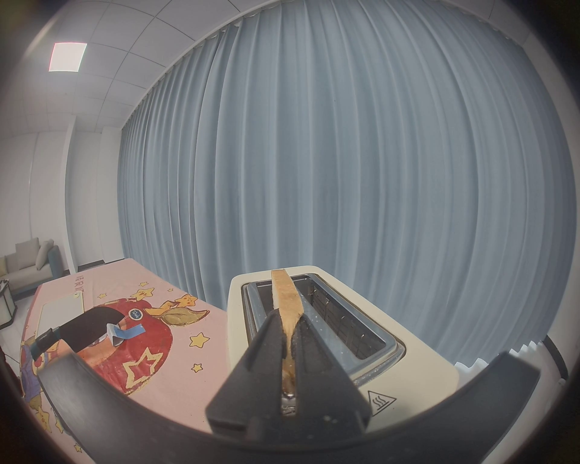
Prompt: From the camera, how far is the bread at (x=287, y=302) (centimeters)?
Response: About 8.9 cm.

Prompt: Camera-to-point at (x=350, y=255) range (centimeters)?
Response: About 67.2 cm.

Prompt: What distance separates the point at (x=173, y=212) from the camera (centimeters)?
Response: About 117.9 cm.

Prompt: From the camera, how far is the point at (x=305, y=277) (centimeters)?
Response: About 19.7 cm.

